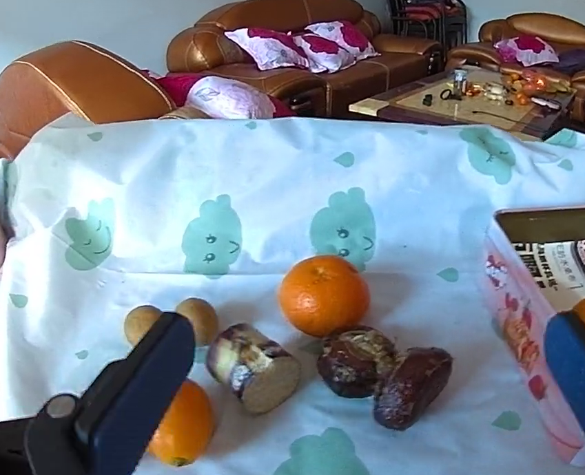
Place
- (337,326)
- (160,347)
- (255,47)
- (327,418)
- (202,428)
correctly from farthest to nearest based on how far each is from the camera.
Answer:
(255,47) → (337,326) → (327,418) → (202,428) → (160,347)

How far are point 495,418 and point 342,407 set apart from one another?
7.2cm

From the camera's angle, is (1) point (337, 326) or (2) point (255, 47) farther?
(2) point (255, 47)

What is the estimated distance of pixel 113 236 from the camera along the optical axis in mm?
294

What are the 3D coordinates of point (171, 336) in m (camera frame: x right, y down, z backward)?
(-0.029, 0.024, -0.097)

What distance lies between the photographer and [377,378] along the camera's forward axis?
179 mm

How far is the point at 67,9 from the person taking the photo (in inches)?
71.73

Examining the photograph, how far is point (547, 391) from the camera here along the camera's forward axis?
0.509 feet

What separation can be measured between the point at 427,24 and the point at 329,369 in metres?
4.071

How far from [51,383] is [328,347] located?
6.02 inches

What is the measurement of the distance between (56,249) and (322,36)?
9.214ft

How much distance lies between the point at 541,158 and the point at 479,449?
0.740 feet

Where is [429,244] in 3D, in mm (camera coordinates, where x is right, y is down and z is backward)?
(93, 6, -276)

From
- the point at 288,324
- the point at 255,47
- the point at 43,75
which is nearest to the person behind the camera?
the point at 288,324

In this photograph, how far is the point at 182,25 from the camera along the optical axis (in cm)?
243.0

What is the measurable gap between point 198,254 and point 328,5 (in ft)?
10.875

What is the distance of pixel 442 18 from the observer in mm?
3385

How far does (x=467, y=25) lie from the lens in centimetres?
372.0

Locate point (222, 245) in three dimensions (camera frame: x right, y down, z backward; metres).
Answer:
(-0.049, 0.006, -0.291)

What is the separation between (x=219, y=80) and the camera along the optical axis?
4.475ft

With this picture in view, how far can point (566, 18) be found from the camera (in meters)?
2.888

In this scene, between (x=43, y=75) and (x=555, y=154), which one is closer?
(x=555, y=154)

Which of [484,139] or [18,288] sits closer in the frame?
[18,288]
